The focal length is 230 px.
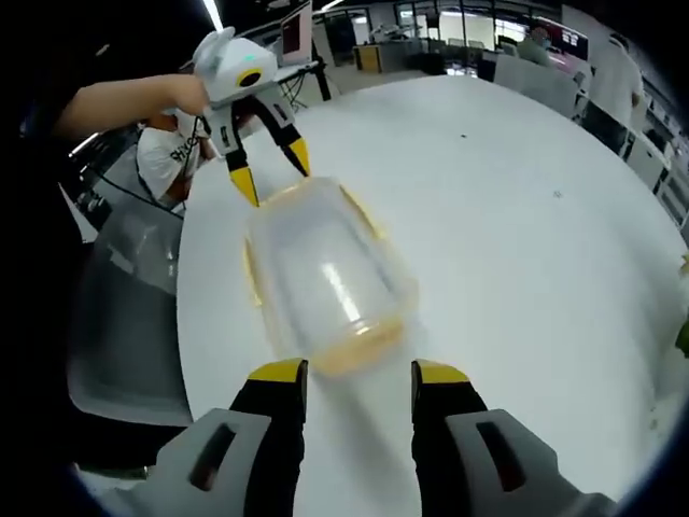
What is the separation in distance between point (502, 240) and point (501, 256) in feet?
0.08

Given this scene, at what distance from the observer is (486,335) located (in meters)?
0.18

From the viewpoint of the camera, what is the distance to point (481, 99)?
1.588 ft

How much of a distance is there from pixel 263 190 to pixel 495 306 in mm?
401

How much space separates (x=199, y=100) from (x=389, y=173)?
286 millimetres

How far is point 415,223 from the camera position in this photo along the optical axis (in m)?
0.27

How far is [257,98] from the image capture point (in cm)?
19.3

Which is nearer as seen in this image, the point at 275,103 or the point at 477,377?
the point at 477,377

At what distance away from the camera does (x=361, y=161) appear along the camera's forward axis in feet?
1.19

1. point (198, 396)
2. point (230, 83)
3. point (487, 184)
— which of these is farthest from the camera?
point (487, 184)

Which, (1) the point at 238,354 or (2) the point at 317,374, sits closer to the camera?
(2) the point at 317,374

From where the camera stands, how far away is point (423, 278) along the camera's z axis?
22.7cm

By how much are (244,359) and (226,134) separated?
24.7 centimetres

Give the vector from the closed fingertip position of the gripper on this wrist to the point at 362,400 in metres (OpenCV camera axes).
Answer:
(-0.003, 0.066, 0.047)

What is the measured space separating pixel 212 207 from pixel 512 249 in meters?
0.52

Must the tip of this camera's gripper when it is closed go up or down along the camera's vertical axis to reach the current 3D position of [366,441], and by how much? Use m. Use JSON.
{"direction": "down", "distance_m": 0.099}

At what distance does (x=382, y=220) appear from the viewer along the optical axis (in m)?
0.28

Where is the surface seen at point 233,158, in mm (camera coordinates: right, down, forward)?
(-127, -110, 200)

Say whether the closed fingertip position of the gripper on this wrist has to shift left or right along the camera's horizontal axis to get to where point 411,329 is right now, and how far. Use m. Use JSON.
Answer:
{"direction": "right", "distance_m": 0.043}

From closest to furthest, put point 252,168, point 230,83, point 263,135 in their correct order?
point 230,83 < point 252,168 < point 263,135

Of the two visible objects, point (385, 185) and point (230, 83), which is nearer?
point (230, 83)

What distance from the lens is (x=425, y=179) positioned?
30.8cm

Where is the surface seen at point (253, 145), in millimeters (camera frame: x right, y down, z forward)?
(-279, -325, 537)

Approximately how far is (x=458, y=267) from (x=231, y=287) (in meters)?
0.28

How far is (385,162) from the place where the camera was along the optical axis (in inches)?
13.76

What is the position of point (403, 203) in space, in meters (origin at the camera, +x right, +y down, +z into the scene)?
(0.066, -0.078, 0.290)

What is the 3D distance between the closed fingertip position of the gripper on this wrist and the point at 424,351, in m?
0.08
